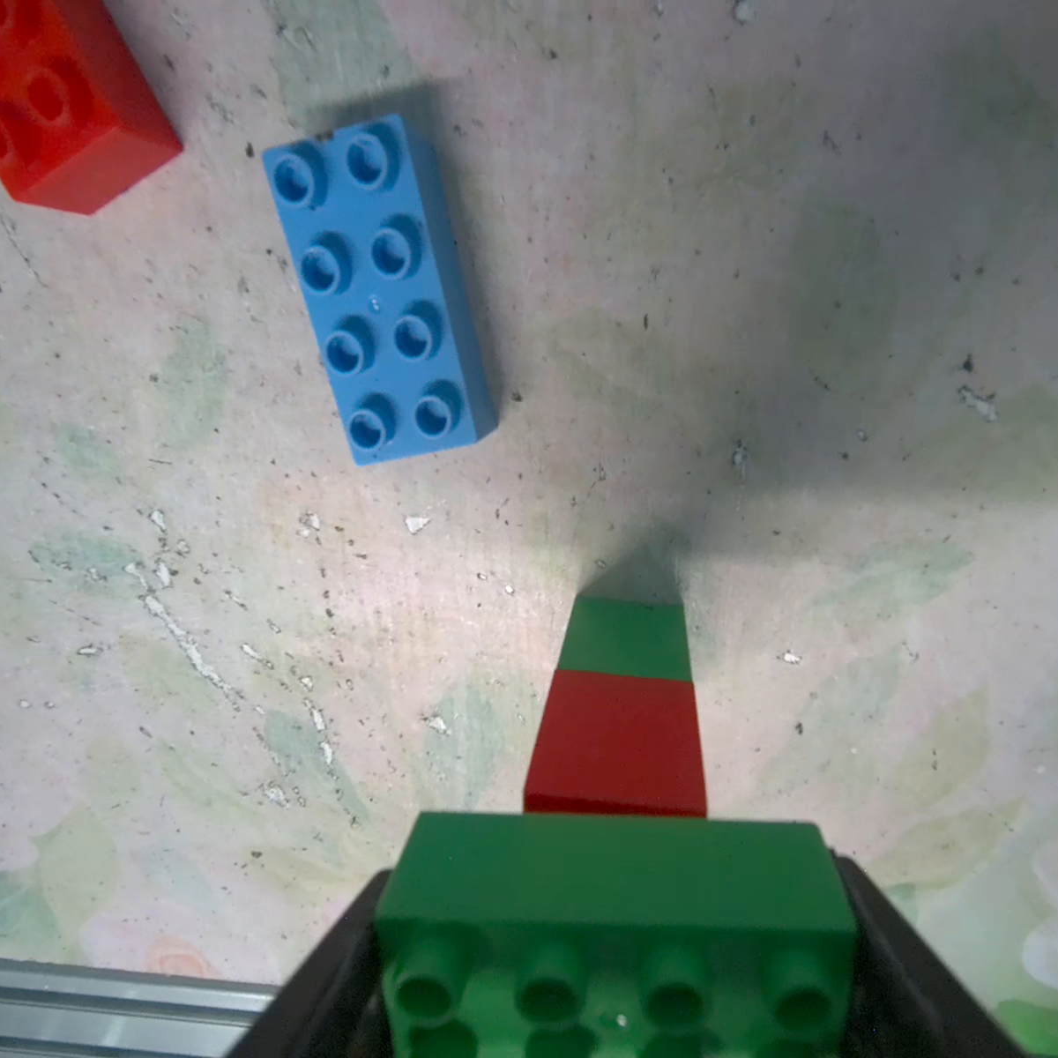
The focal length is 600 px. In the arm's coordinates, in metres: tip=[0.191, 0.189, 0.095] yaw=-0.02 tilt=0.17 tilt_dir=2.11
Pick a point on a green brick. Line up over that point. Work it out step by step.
Green brick: at (617, 881)
Going straight down, the gripper lands at: (602, 885)
Error right in the picture ≈ 0.003 m
Error up in the picture ≈ 0.015 m
Picture right, in the arm's axes = (cos(yaw), sin(yaw)) = (cos(-0.02), sin(-0.02)) = (1.000, -0.020)
Picture up, in the arm's axes = (-sin(yaw), cos(yaw)) = (0.020, 1.000)
Move = error right × picture right + error up × picture up = 0.003 × (1.000, -0.020) + 0.015 × (0.020, 1.000) = (0.003, 0.015) m
Target = tip + move = (0.191, 0.189) + (0.003, 0.015) = (0.194, 0.204) m
Distance to move = √(0.003² + 0.015²) = 0.015 m
Lined up already (within 0.02 m)? 0.015 < 0.02, so yes
